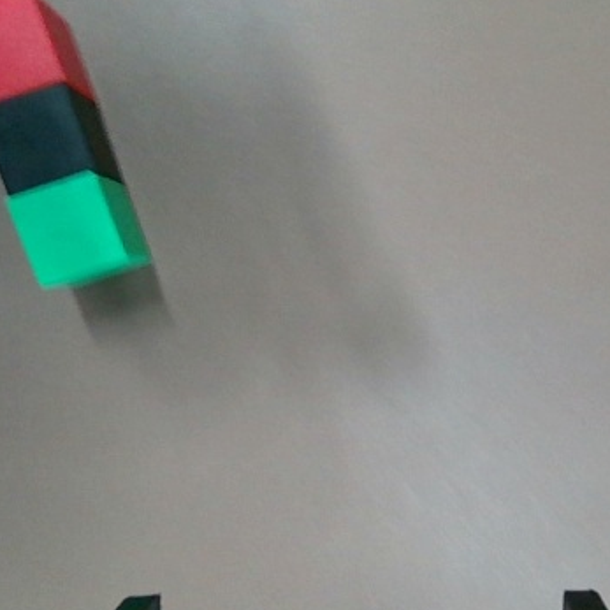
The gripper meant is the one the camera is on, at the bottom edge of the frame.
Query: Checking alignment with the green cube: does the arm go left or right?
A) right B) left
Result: B)
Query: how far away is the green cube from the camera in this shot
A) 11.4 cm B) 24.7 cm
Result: B)
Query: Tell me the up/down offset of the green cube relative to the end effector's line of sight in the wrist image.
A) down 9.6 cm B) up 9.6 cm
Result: B)
